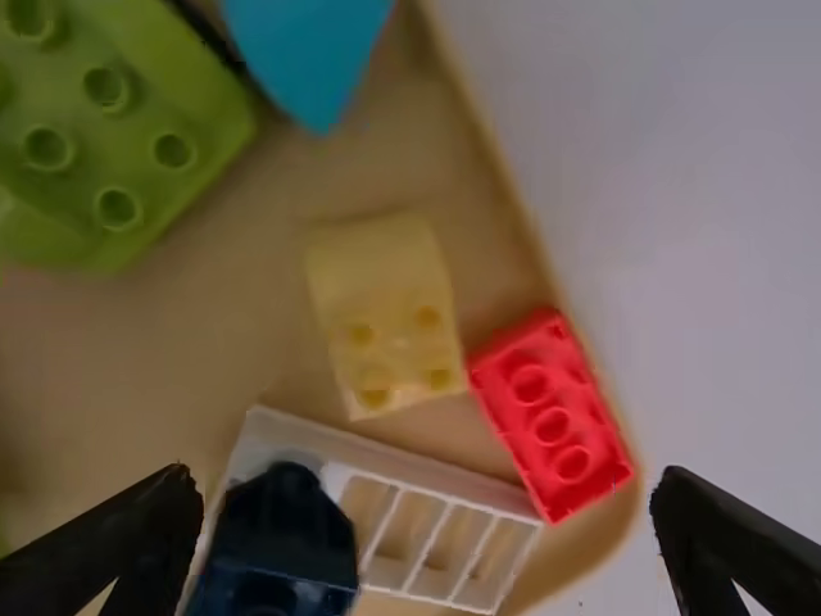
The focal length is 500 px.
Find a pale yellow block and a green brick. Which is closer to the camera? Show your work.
Pale yellow block: at (386, 316), depth ≈ 13.2 cm
Green brick: at (109, 143), depth ≈ 10.2 cm
Depths: 10.2 < 13.2
Closer to the camera: green brick
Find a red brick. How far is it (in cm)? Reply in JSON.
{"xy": [552, 415], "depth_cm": 15.8}
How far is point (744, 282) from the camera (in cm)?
16.5
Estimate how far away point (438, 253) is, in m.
0.138
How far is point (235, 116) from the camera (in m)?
0.106
